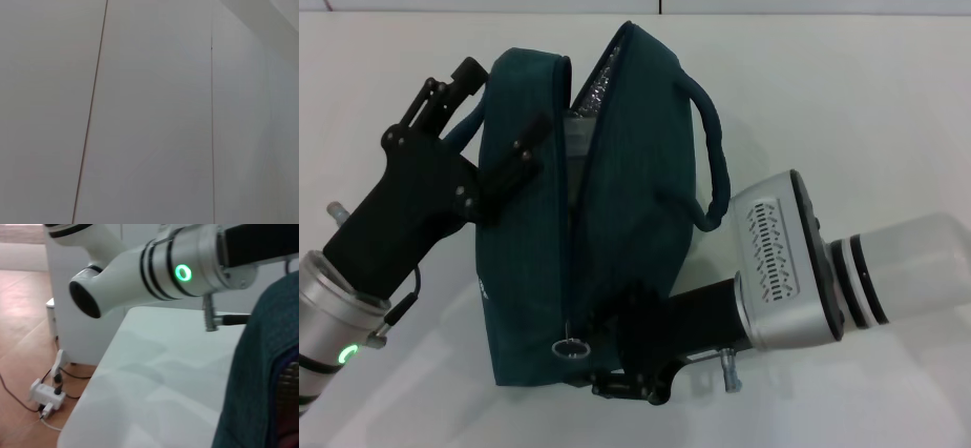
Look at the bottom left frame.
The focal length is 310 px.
**Find the depth of point (93, 362).**
About 5.3 ft from the camera.

**How distant is point (47, 355) from the power strip near (46, 394)?**
1.5 ft or so.

**How distant is point (63, 388) from point (93, 362)?**
About 0.7 ft.

**How far away does the power strip near (46, 394) sit from the point where this was shot?**
Close to 4.5 ft.

**Tell me which of point (98, 250) and point (47, 355) sits nearer to the lens.**
Point (98, 250) is nearer the lens.

**how far apart point (98, 250) and point (153, 252)**
They're about 0.3 ft apart.

**Between point (153, 252) and point (63, 388), which is nearer the lens?**
The nearer one is point (153, 252).

**whether point (80, 338) is farther from the viewer than point (7, 349)**
nope

